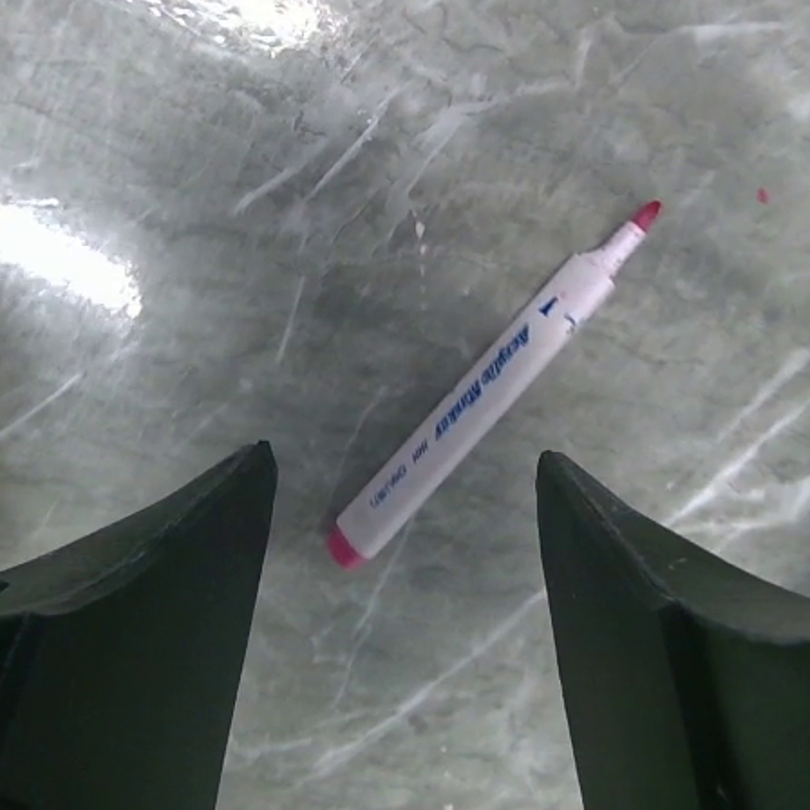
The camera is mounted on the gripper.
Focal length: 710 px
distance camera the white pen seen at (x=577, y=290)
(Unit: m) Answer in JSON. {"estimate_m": 0.160}
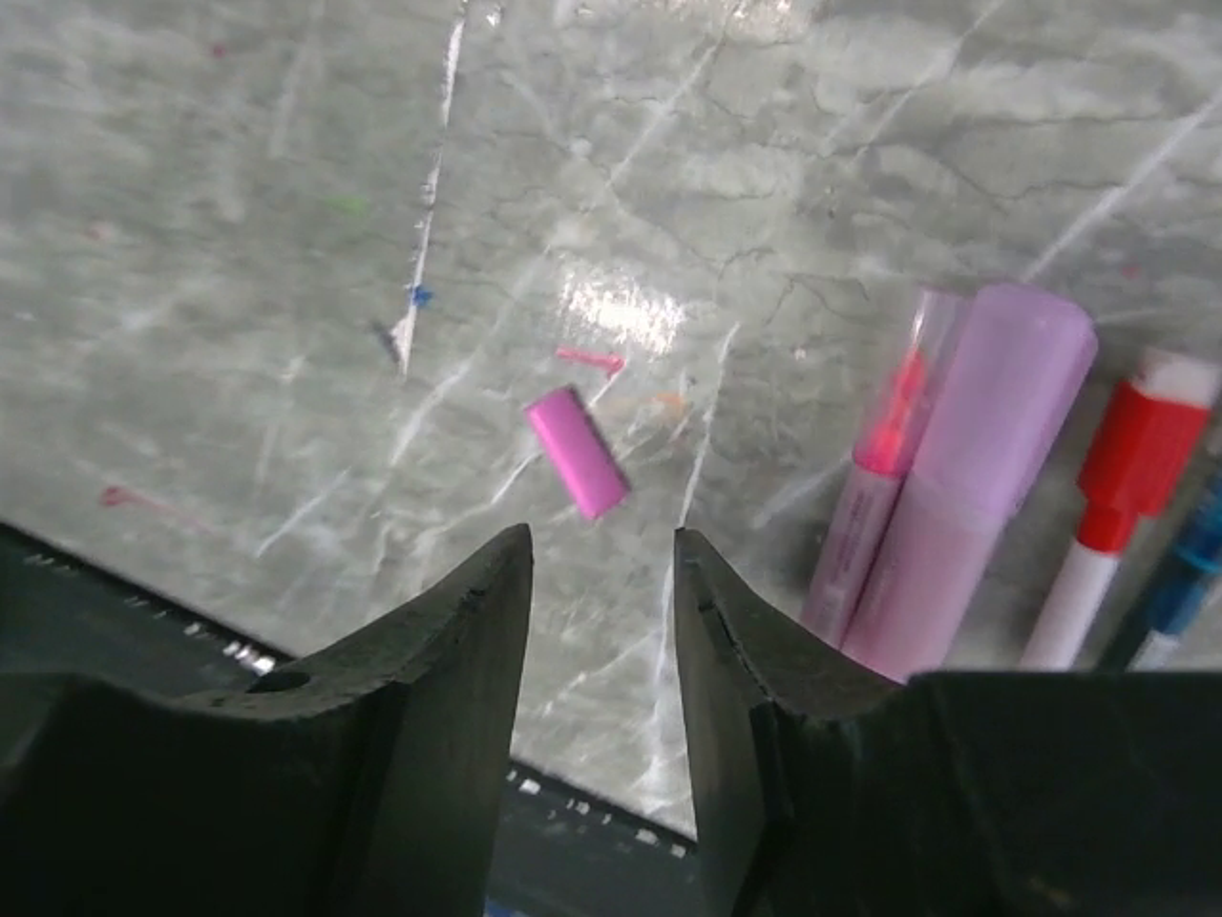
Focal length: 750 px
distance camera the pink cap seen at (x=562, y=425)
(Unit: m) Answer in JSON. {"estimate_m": 0.179}
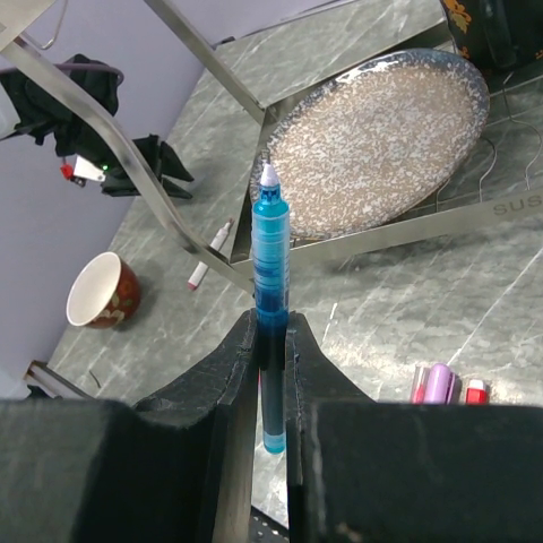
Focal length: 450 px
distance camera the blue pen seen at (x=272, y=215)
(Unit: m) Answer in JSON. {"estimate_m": 0.109}
